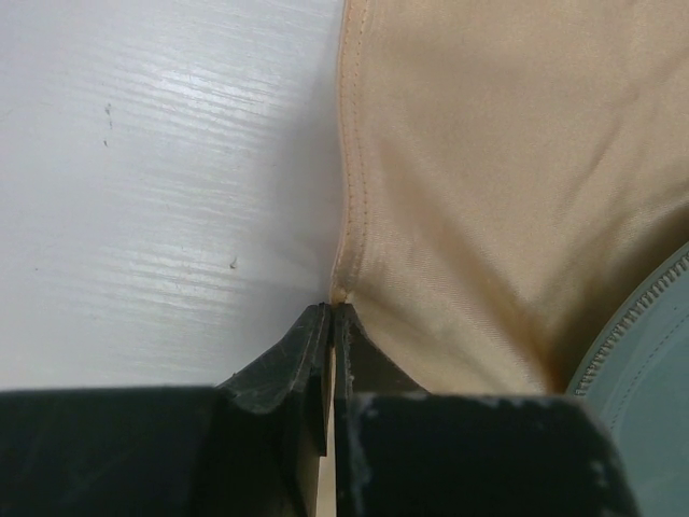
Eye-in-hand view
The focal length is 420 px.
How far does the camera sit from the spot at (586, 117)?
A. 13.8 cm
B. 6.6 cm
A.
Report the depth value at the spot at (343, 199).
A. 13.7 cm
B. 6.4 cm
A.
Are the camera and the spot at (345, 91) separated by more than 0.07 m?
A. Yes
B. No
A.
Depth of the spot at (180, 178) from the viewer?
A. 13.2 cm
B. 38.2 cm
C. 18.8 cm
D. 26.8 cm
A.
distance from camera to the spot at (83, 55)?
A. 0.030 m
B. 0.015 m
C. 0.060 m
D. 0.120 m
D.
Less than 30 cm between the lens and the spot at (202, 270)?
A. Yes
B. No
A.
